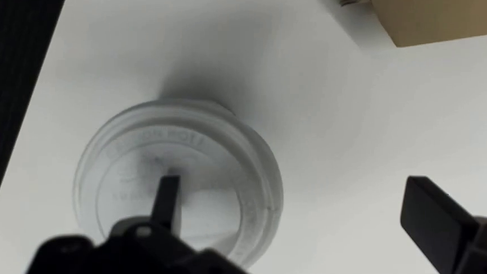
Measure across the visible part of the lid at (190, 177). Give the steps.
True size ≈ 8.9 cm
Edges: (80, 156), (282, 195)
Apparent size = √((282 − 80)² + (195 − 156)²) = 206 px
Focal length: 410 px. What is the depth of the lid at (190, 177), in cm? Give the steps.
Distance from the camera = focal length × true size ÷ apparent size = 410 × 8.9 ÷ 206 = 17.7 cm
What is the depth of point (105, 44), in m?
0.280
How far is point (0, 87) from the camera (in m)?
1.051
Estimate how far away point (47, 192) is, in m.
0.306
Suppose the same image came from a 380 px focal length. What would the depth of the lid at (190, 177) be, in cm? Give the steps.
Distance from the camera = focal length × true size ÷ apparent size = 380 × 8.9 ÷ 206 = 16.4 cm
